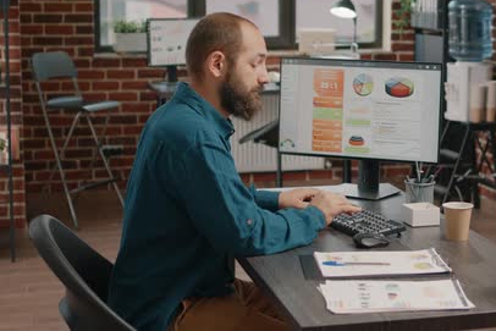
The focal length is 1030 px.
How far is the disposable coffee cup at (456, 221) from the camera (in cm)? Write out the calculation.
Edge pixels: (458, 201), (458, 242)
Actual size parallel to the image plane ≈ 10.7 cm
Size in pixels = 242 − 201 = 41 px
Distance = focal length × actual size / size in pixels = 1030 × 10.7 / 41 = 268.8 cm
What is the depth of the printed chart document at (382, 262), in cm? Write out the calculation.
Edge pixels: (316, 265), (444, 261)
Actual size parallel to the image plane ≈ 30.6 cm
Size in pixels = √((444 − 316)² + (265 − 261)²) = 128 px
Distance = focal length × actual size / size in pixels = 1030 × 30.6 / 128 = 246.2 cm
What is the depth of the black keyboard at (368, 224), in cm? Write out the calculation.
Edge pixels: (330, 225), (404, 225)
Actual size parallel to the image plane ≈ 20.6 cm
Size in pixels = 404 − 330 = 74 px
Distance = focal length × actual size / size in pixels = 1030 × 20.6 / 74 = 286.7 cm
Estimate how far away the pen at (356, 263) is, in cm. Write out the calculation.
Edge pixels: (322, 263), (390, 263)
Actual size parallel to the image plane ≈ 16.3 cm
Size in pixels = 390 − 322 = 68 px
Distance = focal length × actual size / size in pixels = 1030 × 16.3 / 68 = 246.9 cm
